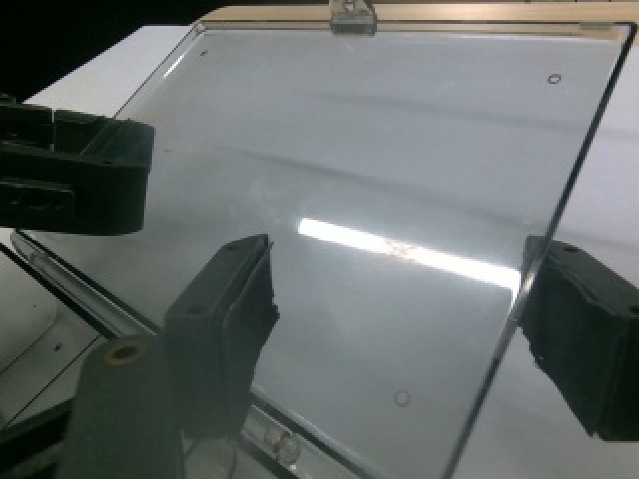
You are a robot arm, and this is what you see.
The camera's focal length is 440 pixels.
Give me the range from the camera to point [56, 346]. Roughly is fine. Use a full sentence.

Point [56, 346] has a depth from the camera of 7in.

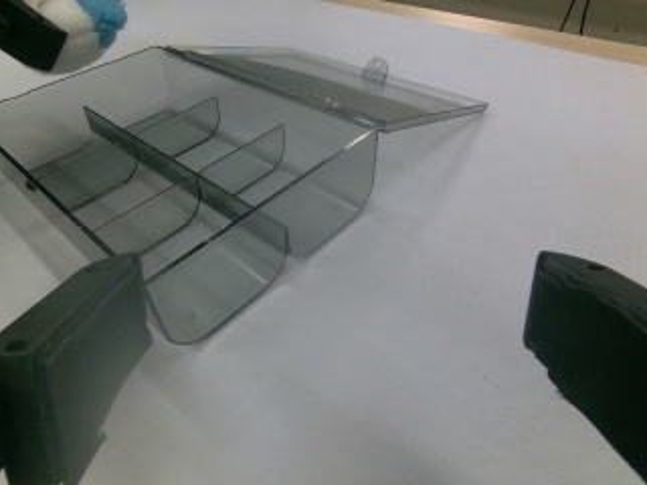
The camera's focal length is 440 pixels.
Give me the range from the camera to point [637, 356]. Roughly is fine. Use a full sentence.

Point [637, 356] has a depth from the camera of 3in.

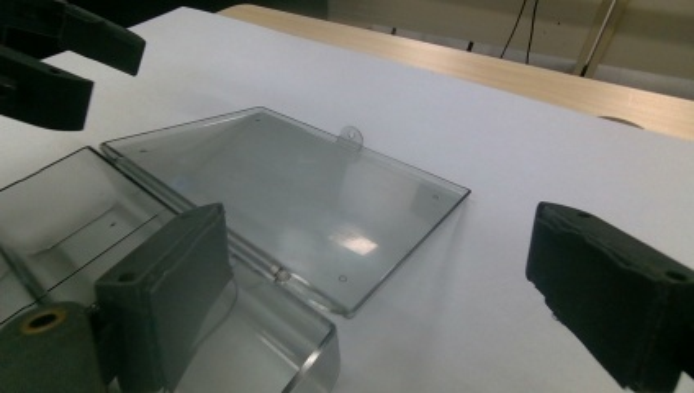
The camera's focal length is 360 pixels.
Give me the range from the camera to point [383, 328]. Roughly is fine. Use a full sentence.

Point [383, 328] has a depth from the camera of 6in.

